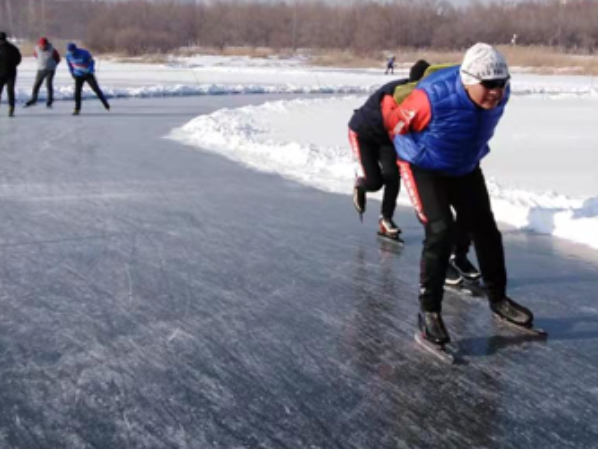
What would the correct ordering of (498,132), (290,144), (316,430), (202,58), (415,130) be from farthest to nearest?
(202,58)
(498,132)
(290,144)
(415,130)
(316,430)

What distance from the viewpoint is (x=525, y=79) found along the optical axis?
41.9 meters

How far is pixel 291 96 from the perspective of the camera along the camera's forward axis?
30.2 m

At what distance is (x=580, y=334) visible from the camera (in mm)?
4896

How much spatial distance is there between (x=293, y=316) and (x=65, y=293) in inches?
58.6

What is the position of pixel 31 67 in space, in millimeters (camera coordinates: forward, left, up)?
(44132, 12498, 7406)

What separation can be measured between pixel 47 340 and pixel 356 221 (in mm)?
3762

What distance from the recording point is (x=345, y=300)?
5639 millimetres

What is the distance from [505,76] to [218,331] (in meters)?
2.03

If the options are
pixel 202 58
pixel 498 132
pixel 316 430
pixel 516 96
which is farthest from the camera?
pixel 202 58

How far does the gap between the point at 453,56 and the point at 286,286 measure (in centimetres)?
6598

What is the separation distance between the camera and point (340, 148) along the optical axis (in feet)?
44.6

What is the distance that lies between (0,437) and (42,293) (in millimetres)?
2196

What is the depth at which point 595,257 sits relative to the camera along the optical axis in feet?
22.0

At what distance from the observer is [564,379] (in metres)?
4.21

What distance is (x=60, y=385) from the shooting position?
4.24 m

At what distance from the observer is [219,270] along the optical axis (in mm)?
6374

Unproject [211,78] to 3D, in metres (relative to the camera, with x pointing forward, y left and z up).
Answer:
(41.81, 3.94, 6.63)

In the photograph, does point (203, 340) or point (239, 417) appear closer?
point (239, 417)

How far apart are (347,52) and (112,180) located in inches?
2664

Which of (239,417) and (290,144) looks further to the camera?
(290,144)

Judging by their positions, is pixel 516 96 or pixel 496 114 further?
pixel 516 96

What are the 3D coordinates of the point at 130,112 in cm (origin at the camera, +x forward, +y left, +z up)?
(2129, 383, 257)
